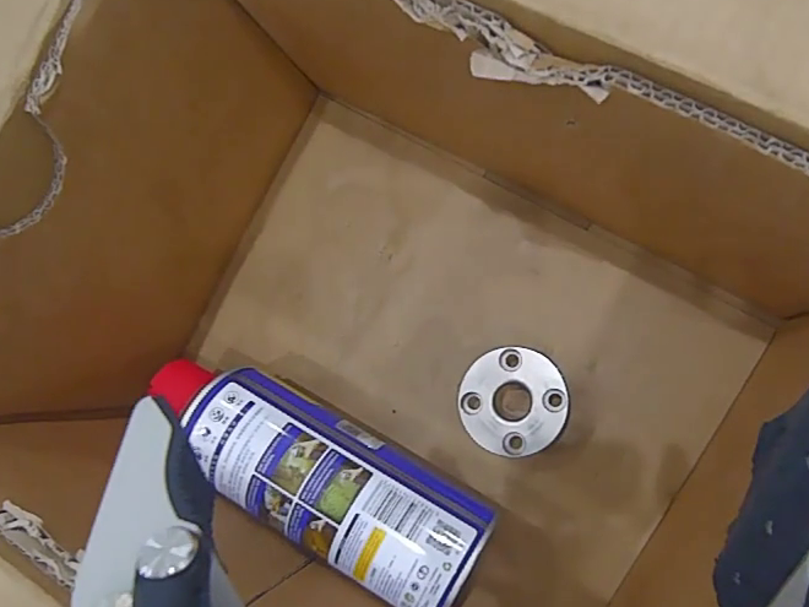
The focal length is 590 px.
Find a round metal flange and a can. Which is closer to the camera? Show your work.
Round metal flange: at (510, 391), depth ≈ 30.5 cm
Can: at (352, 499), depth ≈ 26.7 cm
Comparison: 26.7 < 30.5
Closer: can
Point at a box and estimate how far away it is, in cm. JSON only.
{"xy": [717, 81], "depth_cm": 15.1}
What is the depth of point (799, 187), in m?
0.161
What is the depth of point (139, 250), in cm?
28.2
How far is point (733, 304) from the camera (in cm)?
29.7
